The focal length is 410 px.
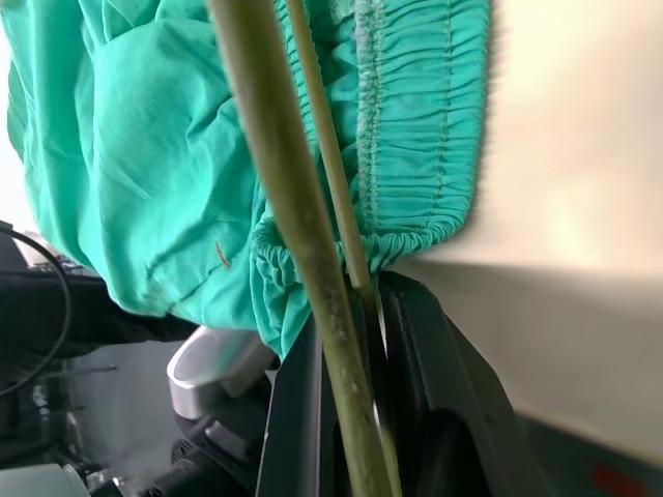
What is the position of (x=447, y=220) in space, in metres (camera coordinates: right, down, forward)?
(0.027, -0.006, 0.093)

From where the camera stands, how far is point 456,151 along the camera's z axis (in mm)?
87

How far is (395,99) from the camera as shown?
8.8 cm

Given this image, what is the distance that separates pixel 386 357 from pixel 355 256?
0.066 feet

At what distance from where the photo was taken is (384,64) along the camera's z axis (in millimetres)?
86

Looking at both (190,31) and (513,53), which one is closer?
(513,53)

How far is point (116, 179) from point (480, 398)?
0.448 feet

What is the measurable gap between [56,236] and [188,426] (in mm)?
226

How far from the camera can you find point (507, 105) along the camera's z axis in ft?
0.274

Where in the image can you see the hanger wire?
[300,239]

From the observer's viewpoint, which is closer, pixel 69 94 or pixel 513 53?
pixel 513 53

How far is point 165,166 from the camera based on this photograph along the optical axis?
13.4 centimetres

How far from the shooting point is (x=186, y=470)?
0.271 metres

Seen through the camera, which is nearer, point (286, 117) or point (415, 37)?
point (286, 117)

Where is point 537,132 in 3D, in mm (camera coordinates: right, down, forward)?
(42, -23, 81)

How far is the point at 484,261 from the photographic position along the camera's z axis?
9.3cm

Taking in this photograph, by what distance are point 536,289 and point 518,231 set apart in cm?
1.3

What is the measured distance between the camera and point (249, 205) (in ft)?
0.407
